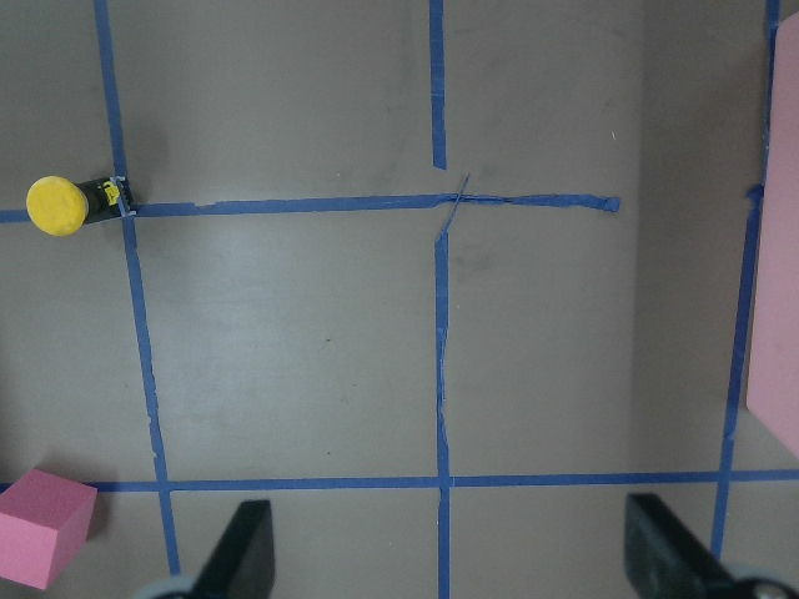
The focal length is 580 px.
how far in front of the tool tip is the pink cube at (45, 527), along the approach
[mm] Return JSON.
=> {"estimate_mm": 269}
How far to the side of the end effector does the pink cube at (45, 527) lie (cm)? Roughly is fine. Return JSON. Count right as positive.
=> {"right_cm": -29}
